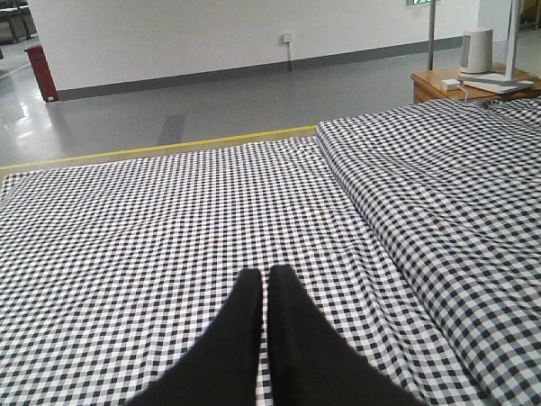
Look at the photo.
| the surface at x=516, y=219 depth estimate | 78.3 centimeters |
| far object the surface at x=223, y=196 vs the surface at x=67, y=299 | the surface at x=223, y=196 |
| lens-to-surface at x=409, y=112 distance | 133.8 centimeters |
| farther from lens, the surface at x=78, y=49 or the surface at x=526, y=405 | the surface at x=78, y=49 |
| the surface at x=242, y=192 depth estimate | 117.0 centimeters |
